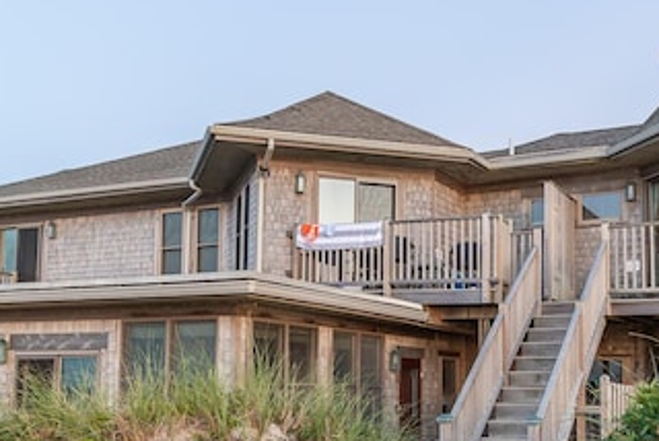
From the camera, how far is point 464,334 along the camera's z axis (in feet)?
49.6

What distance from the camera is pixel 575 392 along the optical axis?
9.96 metres

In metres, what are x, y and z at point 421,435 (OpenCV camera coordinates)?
(1.49, 3.51, 12.87)

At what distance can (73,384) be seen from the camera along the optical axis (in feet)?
39.0

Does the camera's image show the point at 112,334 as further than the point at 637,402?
Yes

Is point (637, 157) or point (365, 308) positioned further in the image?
point (637, 157)

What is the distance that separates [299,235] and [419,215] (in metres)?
2.24

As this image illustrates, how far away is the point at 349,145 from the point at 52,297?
523 cm

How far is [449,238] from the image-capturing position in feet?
43.0

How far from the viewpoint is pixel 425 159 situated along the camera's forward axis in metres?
14.2

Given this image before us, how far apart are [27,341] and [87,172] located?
8189 millimetres

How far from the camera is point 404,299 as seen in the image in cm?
1270

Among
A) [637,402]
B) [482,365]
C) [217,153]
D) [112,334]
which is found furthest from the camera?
[217,153]

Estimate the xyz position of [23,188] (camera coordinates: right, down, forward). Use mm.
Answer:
(-6890, -669, 19419)

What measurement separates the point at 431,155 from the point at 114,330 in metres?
5.91

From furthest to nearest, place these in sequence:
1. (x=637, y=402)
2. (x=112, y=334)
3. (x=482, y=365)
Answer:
(x=112, y=334) → (x=482, y=365) → (x=637, y=402)

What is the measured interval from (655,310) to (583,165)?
3.68m

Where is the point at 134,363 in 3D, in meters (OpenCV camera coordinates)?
(-2.71, 2.03, 11.58)

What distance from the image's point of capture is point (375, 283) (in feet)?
43.2

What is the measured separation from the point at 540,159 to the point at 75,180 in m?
10.4

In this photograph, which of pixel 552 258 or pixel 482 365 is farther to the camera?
pixel 552 258

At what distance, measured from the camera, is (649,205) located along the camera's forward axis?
13956 millimetres

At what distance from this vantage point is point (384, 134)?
47.1 ft
